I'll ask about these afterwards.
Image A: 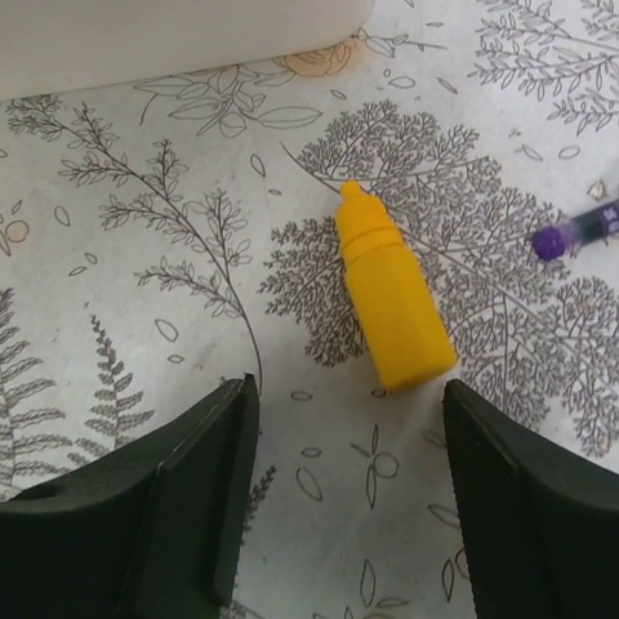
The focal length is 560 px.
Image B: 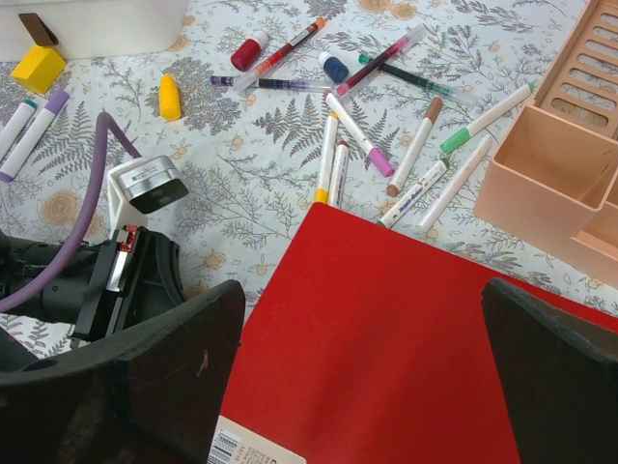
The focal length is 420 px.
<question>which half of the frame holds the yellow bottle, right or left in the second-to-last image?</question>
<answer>Right</answer>
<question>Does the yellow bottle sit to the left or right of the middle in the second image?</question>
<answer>Left</answer>
